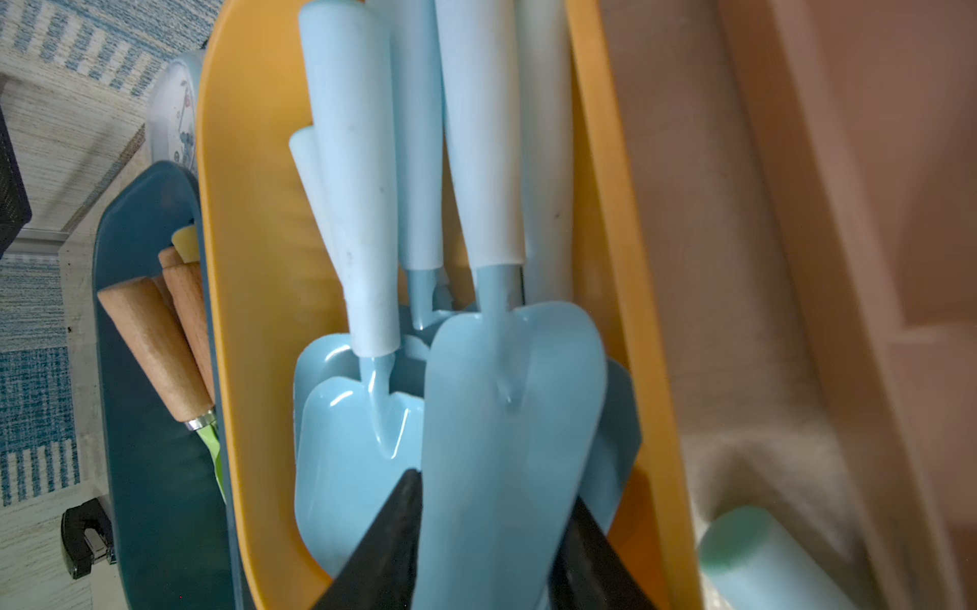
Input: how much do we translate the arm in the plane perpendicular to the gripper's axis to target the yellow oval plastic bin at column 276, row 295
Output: Left: 0.099 m, then up: 0.018 m
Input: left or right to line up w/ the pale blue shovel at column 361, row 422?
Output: Left
